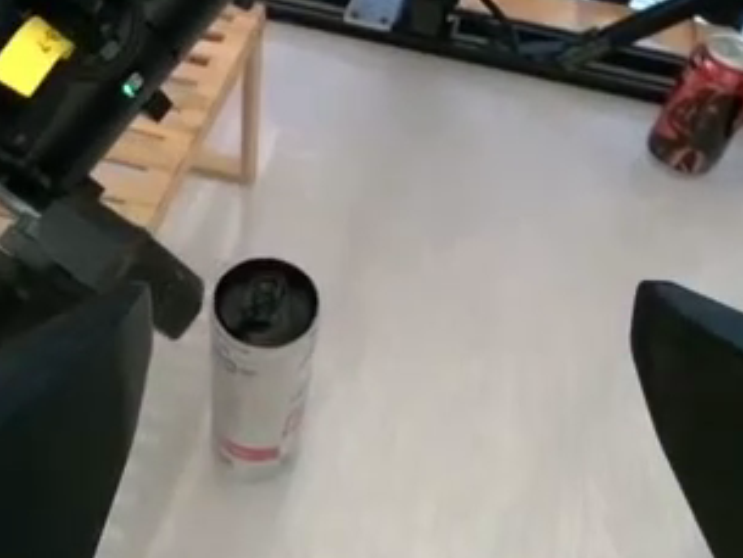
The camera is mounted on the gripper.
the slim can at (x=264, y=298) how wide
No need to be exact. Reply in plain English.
Edge to edge, the slim can at (x=264, y=298) spans 5 cm.
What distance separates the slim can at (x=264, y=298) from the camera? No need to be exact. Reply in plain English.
From where the picture was taken, the slim can at (x=264, y=298) is about 40 cm away.
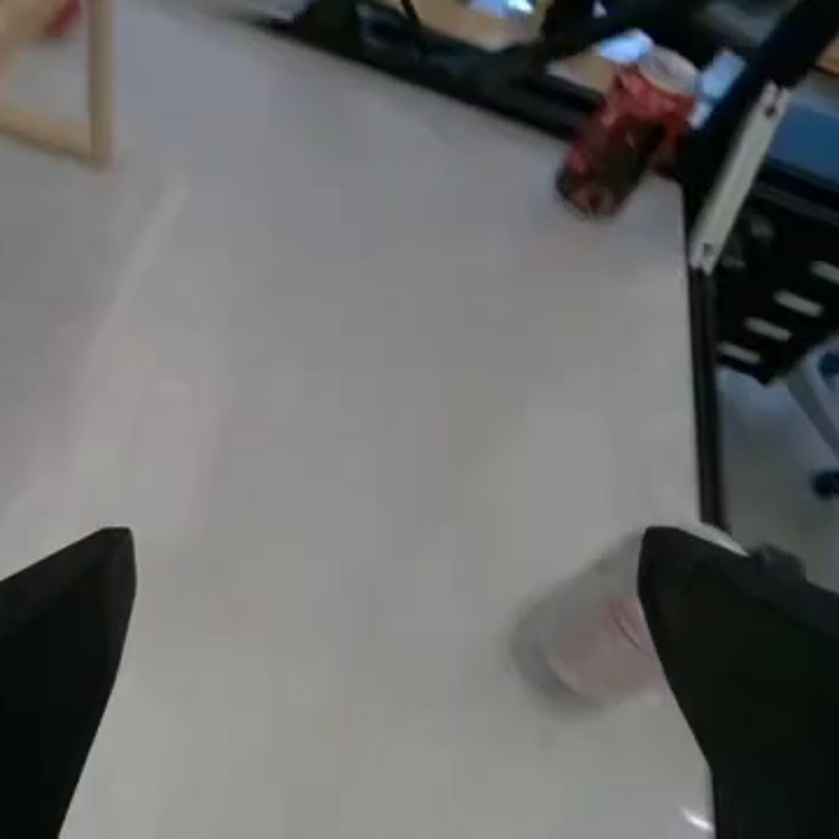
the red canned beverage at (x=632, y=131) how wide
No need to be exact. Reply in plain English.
Edge to edge, the red canned beverage at (x=632, y=131) spans 6 cm.
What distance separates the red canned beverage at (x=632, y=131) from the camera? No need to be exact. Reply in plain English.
From where the picture was taken, the red canned beverage at (x=632, y=131) is about 57 cm away.
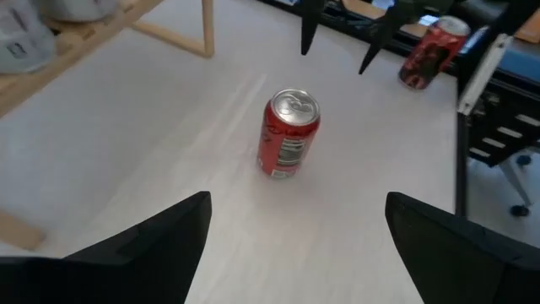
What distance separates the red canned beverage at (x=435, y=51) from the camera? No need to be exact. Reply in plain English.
From where the picture was taken, the red canned beverage at (x=435, y=51) is about 47 cm away.
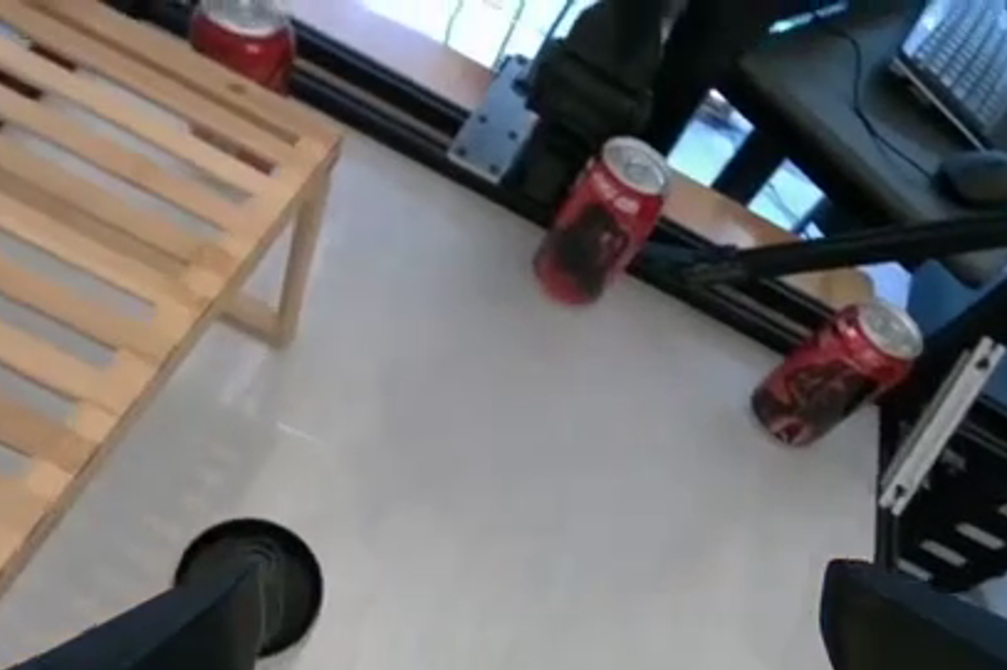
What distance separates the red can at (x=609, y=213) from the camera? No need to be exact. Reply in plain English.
From where the picture was taken, the red can at (x=609, y=213) is about 57 cm away.
